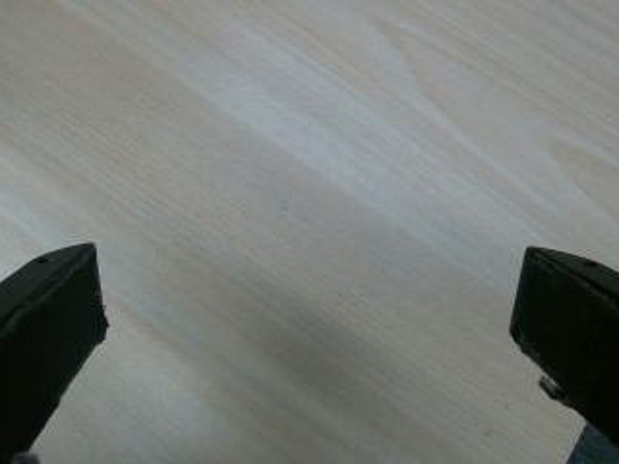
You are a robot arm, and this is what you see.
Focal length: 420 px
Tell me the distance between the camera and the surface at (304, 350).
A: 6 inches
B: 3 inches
A
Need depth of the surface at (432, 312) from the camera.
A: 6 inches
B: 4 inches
A
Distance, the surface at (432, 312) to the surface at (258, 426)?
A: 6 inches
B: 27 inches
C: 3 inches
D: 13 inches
C
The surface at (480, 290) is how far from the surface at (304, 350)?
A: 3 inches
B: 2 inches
A
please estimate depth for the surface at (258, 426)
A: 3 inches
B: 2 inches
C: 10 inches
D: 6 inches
D
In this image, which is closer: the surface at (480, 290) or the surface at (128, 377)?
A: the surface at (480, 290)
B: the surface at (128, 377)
B
